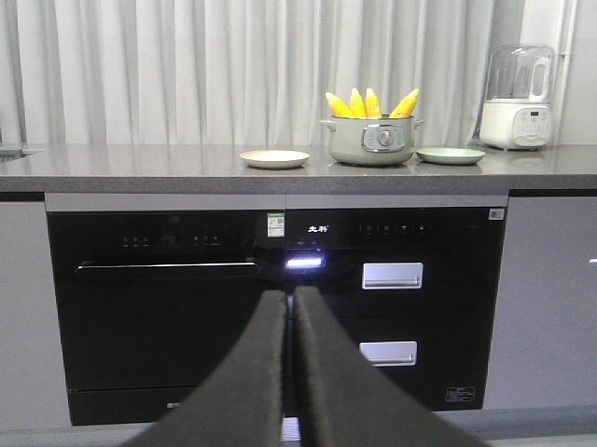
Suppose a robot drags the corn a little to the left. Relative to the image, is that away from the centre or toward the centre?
toward the centre
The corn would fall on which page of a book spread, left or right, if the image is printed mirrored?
left
